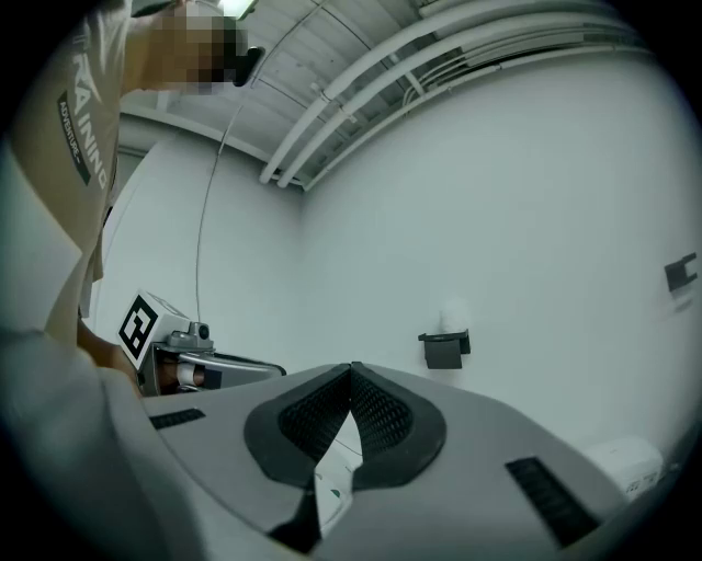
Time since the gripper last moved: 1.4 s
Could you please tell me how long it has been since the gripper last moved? 1.4 seconds
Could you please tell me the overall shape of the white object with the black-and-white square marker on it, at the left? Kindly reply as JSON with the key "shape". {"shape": "cube"}
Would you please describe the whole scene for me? A wide fisheye view looks past a grey gripper with dark, textured fingers into a room with plain pale walls and pipes along the ceiling. A person in a beige shirt stands at the left, with their face blurred out, near another device that carries a marker. Dark fixtures are mounted on the wall to the right.
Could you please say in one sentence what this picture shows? It shows a gripper's-eye view of a pale-walled room, with a person standing at the left and dark fixtures on the wall.
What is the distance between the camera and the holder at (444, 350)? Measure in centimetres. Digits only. 50.8
